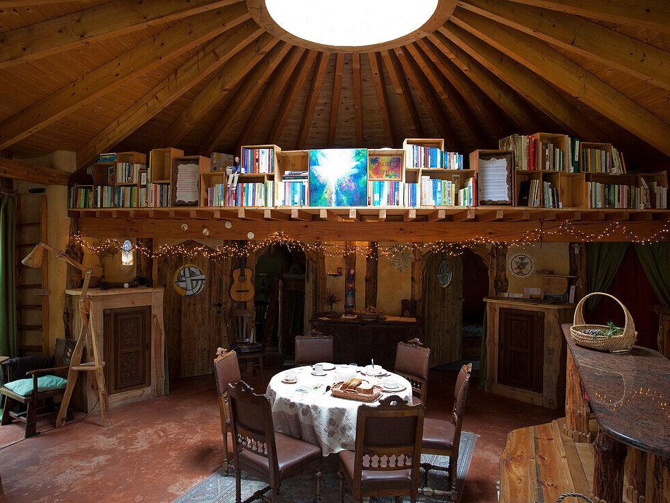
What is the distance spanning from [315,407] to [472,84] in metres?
3.93

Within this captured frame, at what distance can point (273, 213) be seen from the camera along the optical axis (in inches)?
217

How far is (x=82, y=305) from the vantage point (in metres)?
5.14

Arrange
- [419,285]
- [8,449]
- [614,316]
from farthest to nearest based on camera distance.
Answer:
1. [419,285]
2. [614,316]
3. [8,449]

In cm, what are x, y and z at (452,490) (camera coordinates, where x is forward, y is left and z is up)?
(373, -99, -202)

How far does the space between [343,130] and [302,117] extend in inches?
27.2

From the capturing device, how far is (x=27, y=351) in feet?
18.6

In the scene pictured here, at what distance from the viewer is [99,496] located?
3658mm

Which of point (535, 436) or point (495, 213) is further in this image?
point (495, 213)

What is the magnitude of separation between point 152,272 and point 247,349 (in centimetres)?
190

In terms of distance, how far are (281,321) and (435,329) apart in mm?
3133

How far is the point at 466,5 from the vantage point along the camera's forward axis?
3.23 metres

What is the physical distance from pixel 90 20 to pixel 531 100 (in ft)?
13.9

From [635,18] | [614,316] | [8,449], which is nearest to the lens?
[635,18]

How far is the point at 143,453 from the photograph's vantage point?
444 centimetres

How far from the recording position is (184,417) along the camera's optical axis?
17.8 feet

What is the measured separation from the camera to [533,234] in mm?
5503

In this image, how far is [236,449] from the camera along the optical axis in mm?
3399

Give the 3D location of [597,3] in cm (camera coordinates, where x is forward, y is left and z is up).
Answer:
(293, -173, 163)

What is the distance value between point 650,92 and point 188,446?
573 centimetres

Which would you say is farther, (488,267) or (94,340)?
(488,267)

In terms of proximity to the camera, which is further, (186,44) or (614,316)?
(614,316)

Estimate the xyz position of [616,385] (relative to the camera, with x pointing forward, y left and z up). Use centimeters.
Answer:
(228, -145, -69)
